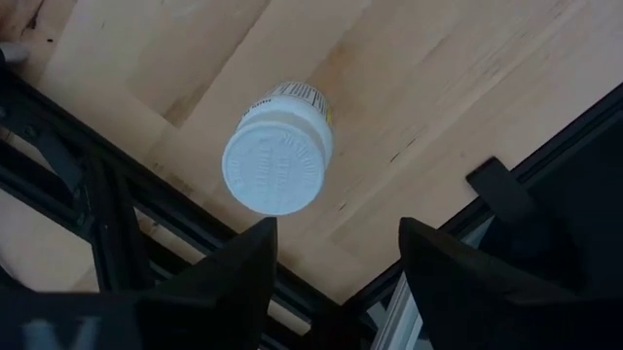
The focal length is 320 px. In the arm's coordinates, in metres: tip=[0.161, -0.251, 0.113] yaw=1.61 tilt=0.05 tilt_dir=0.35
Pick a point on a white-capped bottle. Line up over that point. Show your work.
White-capped bottle: pixel (278, 159)
Going straight down, the gripper lands at: (325, 136)
Error right in the image ≈ -0.026 m
Error up in the image ≈ 0.013 m (measured parallel to the ground, though from here the point appears below the landing spot)
Image right, in the arm's axes = (cos(yaw), sin(yaw)) = (cos(1.61), sin(1.61)) = (-0.039, 0.999)
Image up, in the arm's axes = (-sin(yaw), cos(yaw)) = (-0.999, -0.039)
Move = error right * image right + error up * image up = -0.026 * (-0.039, 0.999) + 0.013 * (-0.999, -0.039) = (-0.012, -0.026) m
New position = tip + move = (0.161, -0.251) + (-0.012, -0.026) = (0.149, -0.277) m
Length of the move = sqrt((-0.012)^2 + (-0.026)^2) = 0.029 m
Lined up already (within 0.02 m)? 0.029 >= 0.02, so no
